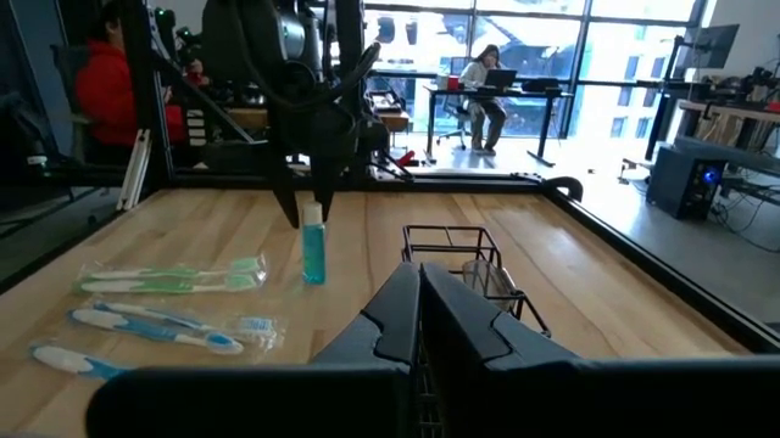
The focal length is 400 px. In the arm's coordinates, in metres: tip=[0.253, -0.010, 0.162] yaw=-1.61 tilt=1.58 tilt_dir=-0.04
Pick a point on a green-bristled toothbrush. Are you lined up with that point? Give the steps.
Green-bristled toothbrush: at (239, 281)
Going straight down, the gripper lands: below the image
Error right in the image ≈ -0.176 m
Error up in the image ≈ 0.287 m
Image right, in the arm's axes = (cos(yaw), sin(yaw)) = (cos(-1.61), sin(-1.61)) = (-0.039, -0.999)
Image up, in the arm's axes = (-sin(yaw), cos(yaw)) = (0.999, -0.039)
Move = error right * image right + error up * image up = -0.176 * (-0.039, -0.999) + 0.287 * (0.999, -0.039) = (0.294, 0.165) m
Goal = tip + move = (0.253, -0.010) + (0.294, 0.165) = (0.547, 0.155) m
Length of the move = sqrt(0.294^2 + 0.165^2) = 0.337 m
Lined up (within 0.02 m)? 0.337 >= 0.02, so no
